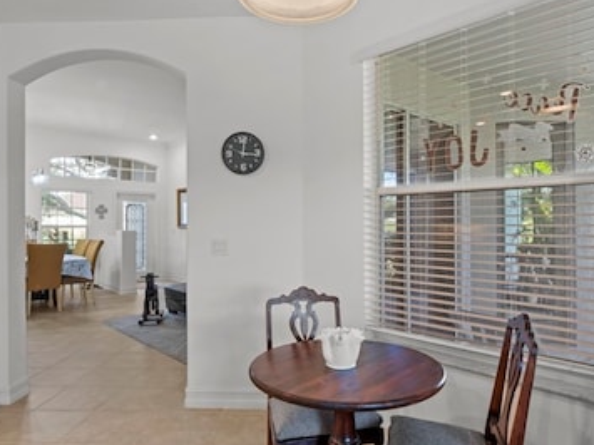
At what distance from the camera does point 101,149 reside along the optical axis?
9.05m

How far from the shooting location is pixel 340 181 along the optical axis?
293 cm

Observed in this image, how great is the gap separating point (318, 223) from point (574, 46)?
1.69 metres

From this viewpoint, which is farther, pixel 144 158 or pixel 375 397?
pixel 144 158

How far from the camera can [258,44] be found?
3239 mm

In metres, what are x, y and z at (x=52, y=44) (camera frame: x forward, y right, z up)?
(3.36, -1.71, 1.25)

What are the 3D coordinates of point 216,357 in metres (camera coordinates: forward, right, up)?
(3.20, -0.55, -0.94)

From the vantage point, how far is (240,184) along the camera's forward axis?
3.22m

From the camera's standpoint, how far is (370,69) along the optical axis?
9.20 feet

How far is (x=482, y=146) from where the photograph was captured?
2259 mm

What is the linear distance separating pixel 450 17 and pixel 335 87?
2.76 ft

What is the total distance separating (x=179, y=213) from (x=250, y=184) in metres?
6.91

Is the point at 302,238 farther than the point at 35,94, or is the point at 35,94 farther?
the point at 35,94

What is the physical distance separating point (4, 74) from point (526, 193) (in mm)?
3489

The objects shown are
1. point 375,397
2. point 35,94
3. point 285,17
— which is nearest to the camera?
point 375,397

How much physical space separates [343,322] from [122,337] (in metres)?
3.44

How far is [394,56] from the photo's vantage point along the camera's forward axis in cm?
267

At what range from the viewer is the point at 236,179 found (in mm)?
3218

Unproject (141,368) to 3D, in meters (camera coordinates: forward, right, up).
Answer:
(4.12, -1.38, -1.31)

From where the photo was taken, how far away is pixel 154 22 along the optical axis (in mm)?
3334

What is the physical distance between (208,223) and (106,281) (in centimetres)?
662

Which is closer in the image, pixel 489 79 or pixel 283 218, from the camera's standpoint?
pixel 489 79

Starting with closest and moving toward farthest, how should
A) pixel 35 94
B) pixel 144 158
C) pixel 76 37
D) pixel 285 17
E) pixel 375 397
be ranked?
1. pixel 375 397
2. pixel 285 17
3. pixel 76 37
4. pixel 35 94
5. pixel 144 158
